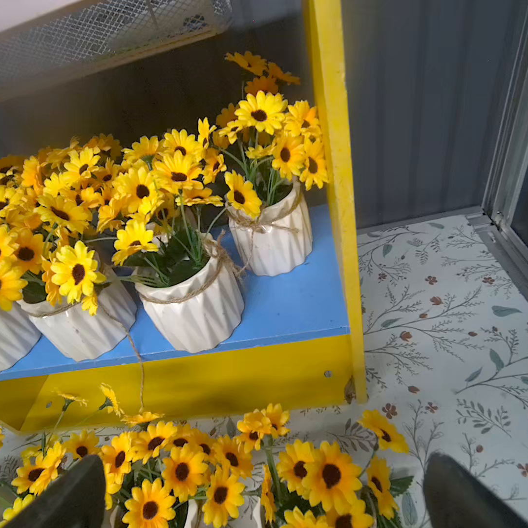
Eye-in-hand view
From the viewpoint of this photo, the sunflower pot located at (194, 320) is 30.3 cm away.
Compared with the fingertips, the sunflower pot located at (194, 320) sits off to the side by 7.2 cm left.
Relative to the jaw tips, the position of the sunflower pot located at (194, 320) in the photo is higher.
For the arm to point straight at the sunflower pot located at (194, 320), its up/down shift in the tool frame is 7.3 cm down.
